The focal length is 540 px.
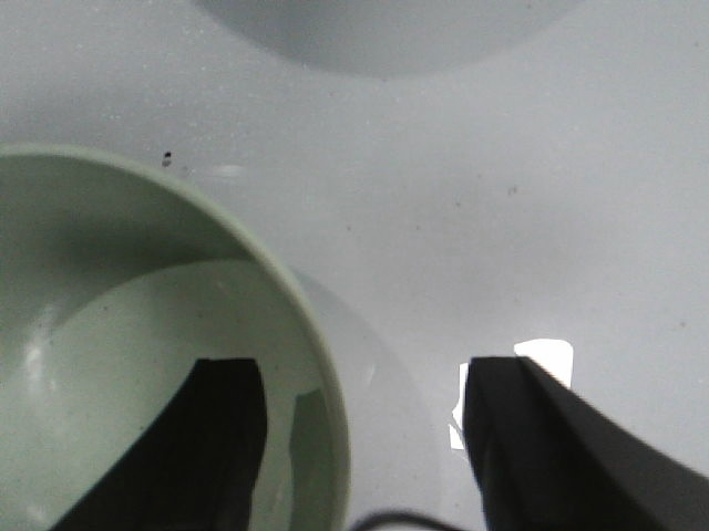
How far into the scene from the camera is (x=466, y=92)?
168 millimetres

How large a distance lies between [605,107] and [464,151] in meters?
0.04

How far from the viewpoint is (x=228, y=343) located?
0.592 ft

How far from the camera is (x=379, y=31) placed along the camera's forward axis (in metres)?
0.17

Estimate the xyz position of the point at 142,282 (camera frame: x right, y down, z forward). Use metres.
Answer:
(-0.069, 0.010, 0.182)

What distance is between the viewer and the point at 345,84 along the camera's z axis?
17.1 centimetres

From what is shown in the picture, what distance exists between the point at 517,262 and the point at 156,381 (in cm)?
12.5

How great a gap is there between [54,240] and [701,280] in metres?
0.20

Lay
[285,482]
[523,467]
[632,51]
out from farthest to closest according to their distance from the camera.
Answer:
[285,482] → [632,51] → [523,467]

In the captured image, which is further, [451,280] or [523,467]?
[451,280]

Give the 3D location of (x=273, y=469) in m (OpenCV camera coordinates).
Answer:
(-0.026, 0.073, 0.184)

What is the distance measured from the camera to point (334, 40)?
17.0 cm

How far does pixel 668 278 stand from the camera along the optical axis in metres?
0.17

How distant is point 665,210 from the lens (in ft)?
0.55

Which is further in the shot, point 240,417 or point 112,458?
point 112,458

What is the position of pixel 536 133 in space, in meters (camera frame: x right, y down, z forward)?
(0.057, -0.037, 0.168)

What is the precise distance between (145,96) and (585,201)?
0.14 meters

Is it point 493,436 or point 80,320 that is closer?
point 493,436

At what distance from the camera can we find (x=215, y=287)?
0.18 metres

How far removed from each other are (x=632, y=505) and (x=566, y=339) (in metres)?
0.11

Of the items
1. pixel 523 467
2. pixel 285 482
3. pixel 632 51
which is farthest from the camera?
pixel 285 482

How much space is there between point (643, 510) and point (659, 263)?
0.12m

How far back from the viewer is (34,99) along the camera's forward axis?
0.18 metres
